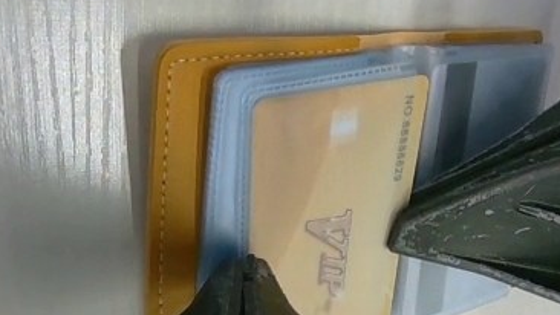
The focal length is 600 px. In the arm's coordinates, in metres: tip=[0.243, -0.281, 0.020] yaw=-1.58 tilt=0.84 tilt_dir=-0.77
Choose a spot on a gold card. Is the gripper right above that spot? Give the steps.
Gold card: pixel (334, 153)
Spot straight below the gripper: (219, 260)
Offset right in the image ≈ 0.028 m
Offset up in the image ≈ 0.027 m
Image right, in the arm's axes = (cos(yaw), sin(yaw)) = (cos(-1.58), sin(-1.58)) = (-0.009, -1.000)
Image up, in the arm's axes = (-sin(yaw), cos(yaw)) = (1.000, -0.009)
Move = offset right · image right + offset up · image up = 0.028 · (-0.009, -1.000) + 0.027 · (1.000, -0.009) = (0.027, -0.028) m
Target = tip + move = (0.243, -0.281) + (0.027, -0.028) = (0.270, -0.309) m
Distance to move = √(0.027² + (-0.028)²) = 0.039 m
Lined up (within 0.02 m)? 0.039 ≥ 0.02, so no
